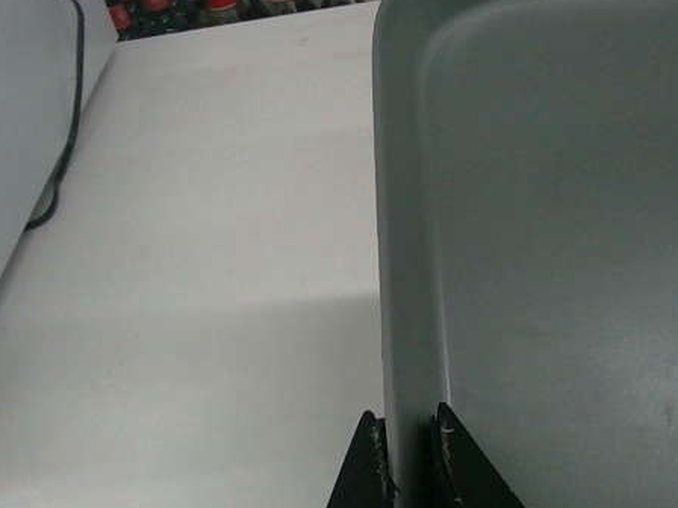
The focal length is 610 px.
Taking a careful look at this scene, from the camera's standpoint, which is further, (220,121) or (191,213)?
(220,121)

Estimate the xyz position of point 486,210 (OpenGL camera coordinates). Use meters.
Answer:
(0.029, 0.008, -0.121)

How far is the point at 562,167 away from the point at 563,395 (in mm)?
47

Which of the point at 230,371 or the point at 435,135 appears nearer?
the point at 435,135

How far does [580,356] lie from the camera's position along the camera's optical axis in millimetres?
105

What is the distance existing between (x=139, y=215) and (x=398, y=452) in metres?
0.304

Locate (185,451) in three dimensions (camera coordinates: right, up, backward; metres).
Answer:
(-0.059, -0.076, -0.230)

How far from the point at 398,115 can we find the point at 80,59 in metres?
0.420

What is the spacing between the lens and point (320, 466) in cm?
21.6

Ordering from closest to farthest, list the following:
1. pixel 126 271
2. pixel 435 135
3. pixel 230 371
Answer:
pixel 435 135, pixel 230 371, pixel 126 271

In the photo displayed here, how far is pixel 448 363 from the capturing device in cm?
10.8

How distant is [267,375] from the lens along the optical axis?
9.96 inches

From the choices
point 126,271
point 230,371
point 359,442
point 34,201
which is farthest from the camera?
point 34,201

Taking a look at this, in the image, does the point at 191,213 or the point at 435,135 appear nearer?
the point at 435,135

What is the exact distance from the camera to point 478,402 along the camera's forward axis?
0.343 ft

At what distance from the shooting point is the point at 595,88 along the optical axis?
0.430 feet

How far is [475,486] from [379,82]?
0.278 feet

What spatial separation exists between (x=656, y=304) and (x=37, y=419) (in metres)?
0.242

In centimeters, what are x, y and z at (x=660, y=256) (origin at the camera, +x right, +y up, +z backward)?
(5.9, 0.0, -11.1)

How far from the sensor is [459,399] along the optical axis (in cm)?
10.6

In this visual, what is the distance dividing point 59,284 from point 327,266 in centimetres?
14.2

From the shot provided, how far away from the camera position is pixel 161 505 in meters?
0.214

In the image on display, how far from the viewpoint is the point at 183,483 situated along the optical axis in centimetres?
21.9
